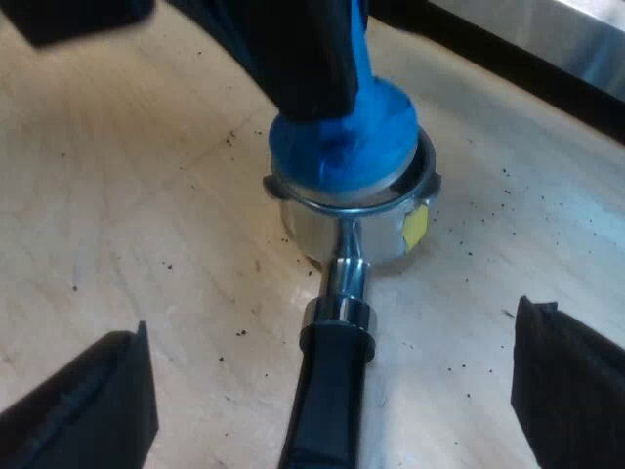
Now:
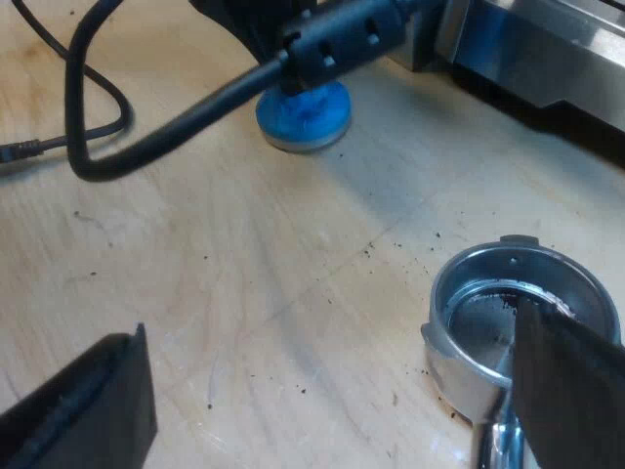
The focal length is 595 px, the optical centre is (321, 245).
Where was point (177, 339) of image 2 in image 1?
[37, 232]
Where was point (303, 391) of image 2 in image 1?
[169, 267]
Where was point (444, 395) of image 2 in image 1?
[300, 254]
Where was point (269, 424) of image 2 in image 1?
[136, 299]
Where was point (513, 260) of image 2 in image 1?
hidden
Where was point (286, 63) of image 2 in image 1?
moved
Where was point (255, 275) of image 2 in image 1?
[116, 168]
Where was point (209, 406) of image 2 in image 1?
[74, 289]
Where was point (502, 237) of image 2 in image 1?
hidden
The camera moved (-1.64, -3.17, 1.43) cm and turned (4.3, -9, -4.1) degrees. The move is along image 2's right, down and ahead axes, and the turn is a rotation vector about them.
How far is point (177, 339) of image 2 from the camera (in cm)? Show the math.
Same point in image 1: (37, 232)
Lens distortion: small
Without the rotation = (37, 232) rotated by (-4.3, 9, 4.1) degrees = (145, 260)
Disparity in y = 260 - 339 = -79 px
Pixels from centre = 260 - 245 = 15 px
Depth = (focal length × move down - pixels from centre × move ahead) / disparity = (595 × (-3.17) - 15 × 1.43) / (-79) = (-1886.15 - 21.45) / (-79) = -1907.6 / (-79) = 24.1 cm
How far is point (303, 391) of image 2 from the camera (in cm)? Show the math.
Same point in image 1: (169, 267)
Lens distortion: small
Without the rotation = (169, 267) rotated by (-4.3, 9, 4.1) degrees = (262, 303)
Disparity in y = 303 - 391 = -88 px
Pixels from centre = 303 - 245 = 58 px
Depth = (focal length × move down - pixels from centre × move ahead) / disparity = (595 × (-3.17) - 58 × 1.43) / (-88) = (-1886.15 - 82.94) / (-88) = -1969.09 / (-88) = 22.4 cm
